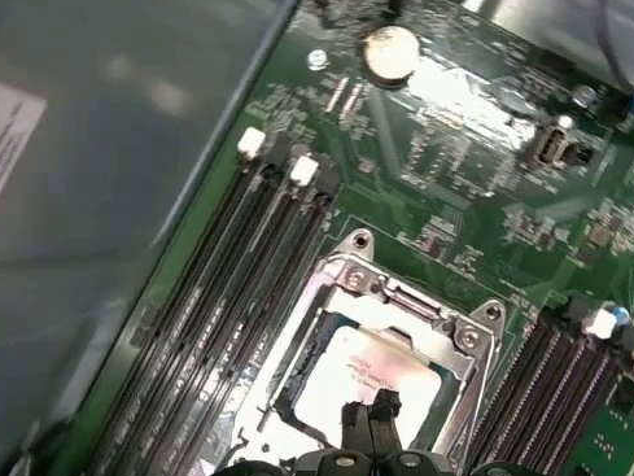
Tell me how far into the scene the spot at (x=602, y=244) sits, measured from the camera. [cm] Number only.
18.8

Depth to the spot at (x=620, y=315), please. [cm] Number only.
18.0

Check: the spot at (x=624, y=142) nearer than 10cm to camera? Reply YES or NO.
NO

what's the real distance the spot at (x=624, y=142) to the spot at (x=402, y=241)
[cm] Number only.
9.3

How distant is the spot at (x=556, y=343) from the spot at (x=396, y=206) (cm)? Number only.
7.8

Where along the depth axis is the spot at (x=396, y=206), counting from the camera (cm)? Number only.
19.3

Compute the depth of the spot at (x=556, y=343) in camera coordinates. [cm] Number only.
18.7

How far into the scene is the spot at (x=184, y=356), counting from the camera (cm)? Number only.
19.4

